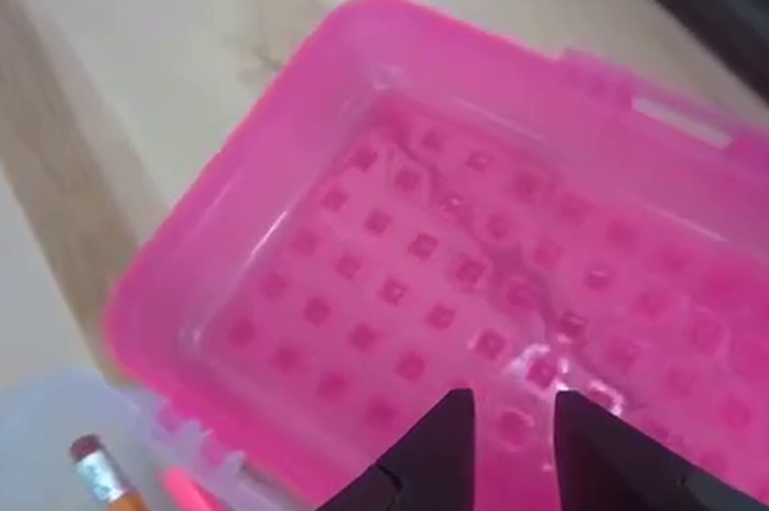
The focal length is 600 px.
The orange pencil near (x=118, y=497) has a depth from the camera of 165 mm.
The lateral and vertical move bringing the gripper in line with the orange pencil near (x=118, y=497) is 105 mm to the left and 51 mm down.
